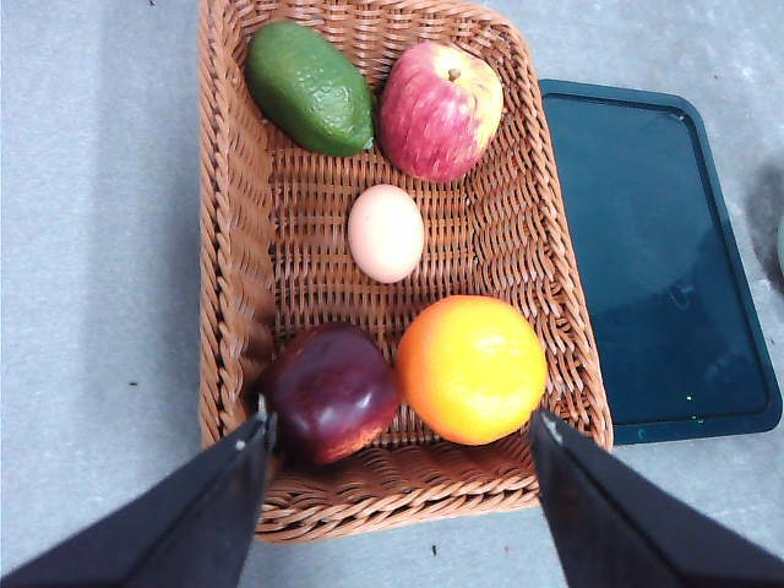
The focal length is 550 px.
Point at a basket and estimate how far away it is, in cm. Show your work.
Location: (278, 272)
Edges: (201, 223), (565, 223)
Apparent span = 565 - 201 = 364 px
Physical span ~ 19.6 cm
Depth = focal length * physical span / apparent span = 550 * 19.6 / 364 = 29.6 cm
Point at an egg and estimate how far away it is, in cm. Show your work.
Location: (385, 219)
Edges: (385, 185), (385, 282)
Apparent span = 282 - 185 = 97 px
Physical span ~ 5.5 cm
Depth = focal length * physical span / apparent span = 550 * 5.5 / 97 = 31.2 cm
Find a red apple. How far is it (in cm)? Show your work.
Location: (442, 98)
Edges: (414, 175), (462, 51)
Apparent span = sqrt((462 - 414)**2 + (175 - 51)**2) = 133 px
Physical span ~ 7.6 cm
Depth = focal length * physical span / apparent span = 550 * 7.6 / 133 = 31.4 cm
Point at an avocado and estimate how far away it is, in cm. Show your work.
Location: (306, 86)
Edges: (280, 127), (343, 54)
Apparent span = sqrt((343 - 280)**2 + (127 - 54)**2) = 96 px
Physical span ~ 5.4 cm
Depth = focal length * physical span / apparent span = 550 * 5.4 / 96 = 30.9 cm
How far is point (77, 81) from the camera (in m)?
0.33
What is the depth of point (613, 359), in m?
0.37
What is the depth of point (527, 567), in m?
0.32
